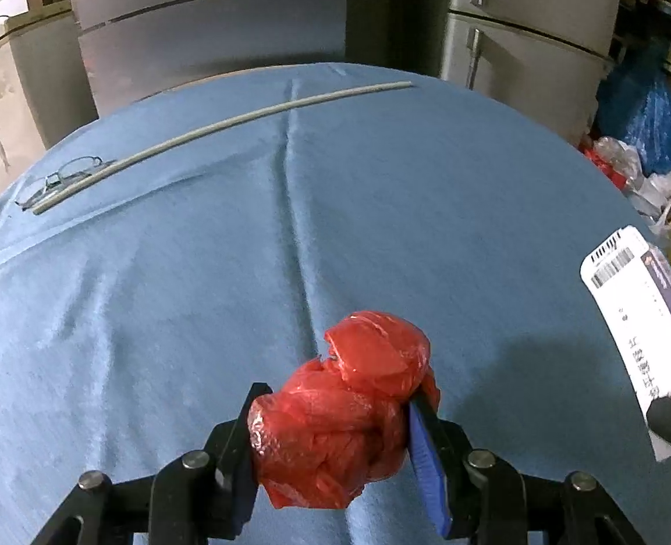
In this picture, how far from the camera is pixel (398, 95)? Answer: about 48.0 cm
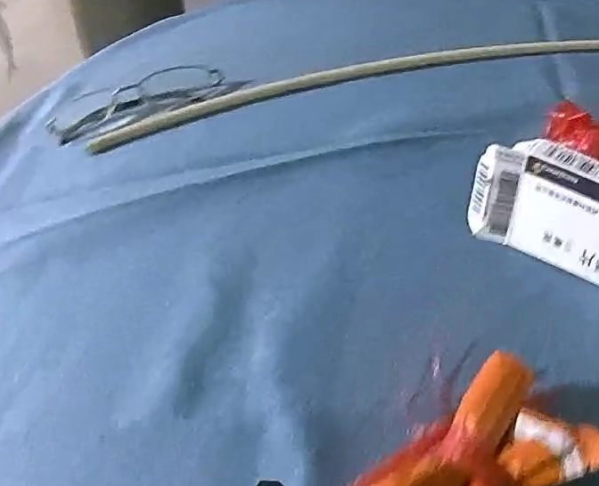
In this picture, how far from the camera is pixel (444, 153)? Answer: about 28.8 cm
